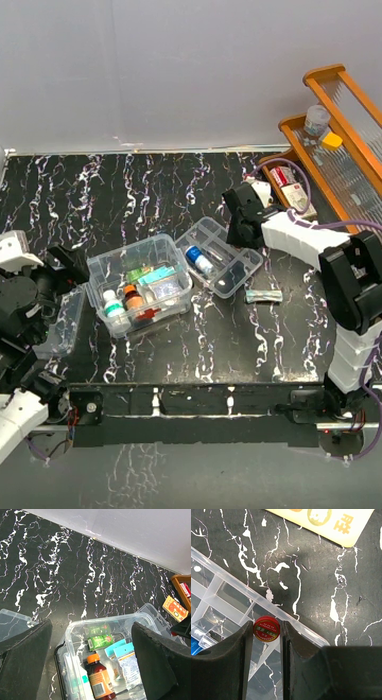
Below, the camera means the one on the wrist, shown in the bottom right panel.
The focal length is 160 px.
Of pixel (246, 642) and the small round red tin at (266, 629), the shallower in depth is pixel (246, 642).
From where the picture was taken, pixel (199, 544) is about 6.6 inches away.
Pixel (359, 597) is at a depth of 6.9 inches.
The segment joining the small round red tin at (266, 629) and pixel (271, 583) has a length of 2.1 inches.
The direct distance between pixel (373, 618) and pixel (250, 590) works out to 5.6 inches.
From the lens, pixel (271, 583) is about 6.9 inches away.
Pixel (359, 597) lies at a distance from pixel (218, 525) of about 6.7 inches.
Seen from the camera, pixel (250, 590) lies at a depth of 6.9 inches.
